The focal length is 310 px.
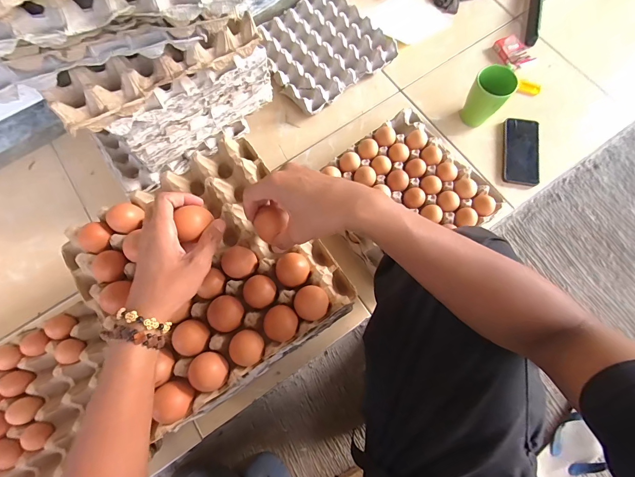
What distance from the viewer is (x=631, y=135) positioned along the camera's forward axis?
0.853m

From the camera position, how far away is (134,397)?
0.279 metres

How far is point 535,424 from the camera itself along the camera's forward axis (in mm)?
363

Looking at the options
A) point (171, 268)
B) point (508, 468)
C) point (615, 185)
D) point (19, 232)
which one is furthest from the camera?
point (615, 185)

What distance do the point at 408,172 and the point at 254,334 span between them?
1.484 feet

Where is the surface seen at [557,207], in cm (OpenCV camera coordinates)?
(62.2, -8.0, 81.4)

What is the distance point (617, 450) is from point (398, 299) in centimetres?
23.7

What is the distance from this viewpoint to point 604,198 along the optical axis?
0.819 m

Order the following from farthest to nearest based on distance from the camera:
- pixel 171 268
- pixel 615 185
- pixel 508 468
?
pixel 615 185 > pixel 508 468 > pixel 171 268

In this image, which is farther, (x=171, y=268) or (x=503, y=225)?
(x=503, y=225)

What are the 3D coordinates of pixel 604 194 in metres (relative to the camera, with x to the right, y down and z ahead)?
(0.755, -0.116, 0.827)

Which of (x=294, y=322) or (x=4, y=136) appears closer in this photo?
(x=294, y=322)

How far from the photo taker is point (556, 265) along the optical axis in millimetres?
780

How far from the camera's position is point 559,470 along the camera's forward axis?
2.115 ft

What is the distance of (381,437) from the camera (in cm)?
43.0

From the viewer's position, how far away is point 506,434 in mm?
354

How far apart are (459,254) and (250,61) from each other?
510 millimetres

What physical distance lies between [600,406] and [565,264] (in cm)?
68.1

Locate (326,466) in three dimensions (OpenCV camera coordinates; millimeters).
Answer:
(19, 488, 672)

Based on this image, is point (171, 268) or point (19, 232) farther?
point (19, 232)

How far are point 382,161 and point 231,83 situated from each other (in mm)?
326

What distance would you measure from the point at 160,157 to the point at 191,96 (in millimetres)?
143

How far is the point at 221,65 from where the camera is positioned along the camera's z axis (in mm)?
511
